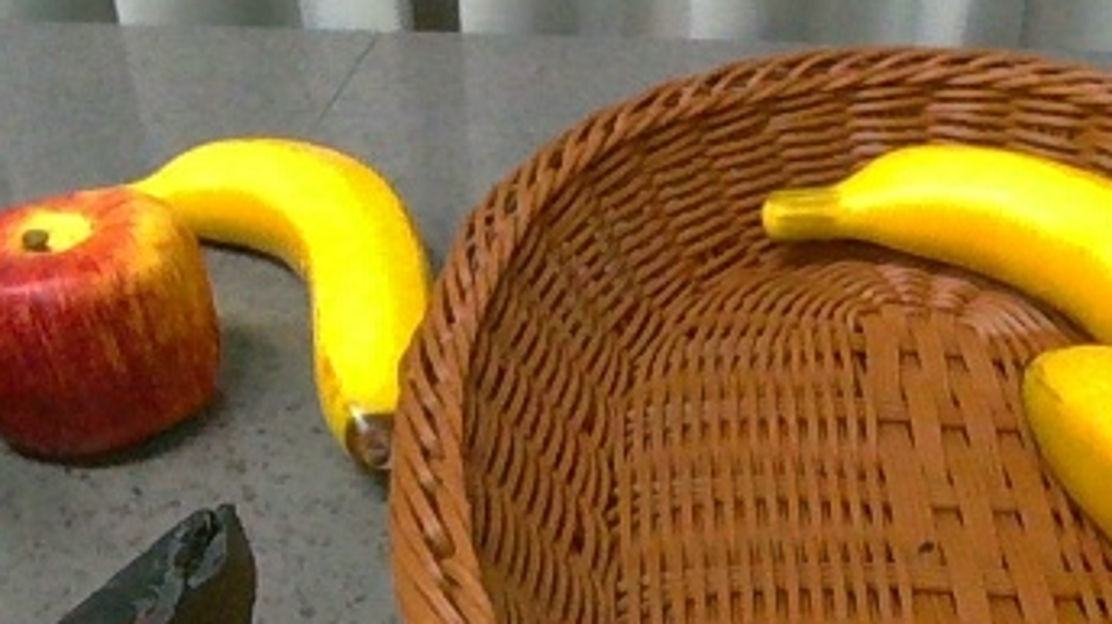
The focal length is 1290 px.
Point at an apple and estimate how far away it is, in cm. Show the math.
Location: (69, 302)
Endpoints: (45, 200), (108, 451)
Size in pixels = sqrt((108 - 45)**2 + (451 - 200)**2) = 259 px
Physical size ~ 7.2 cm
Distance from the camera = focal length * physical size / size in pixels = 1290 * 7.2 / 259 = 35.9 cm
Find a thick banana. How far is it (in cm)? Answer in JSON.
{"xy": [1061, 231], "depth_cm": 37.4}
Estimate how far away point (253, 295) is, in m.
0.423
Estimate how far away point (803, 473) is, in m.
0.332
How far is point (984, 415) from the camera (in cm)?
35.3
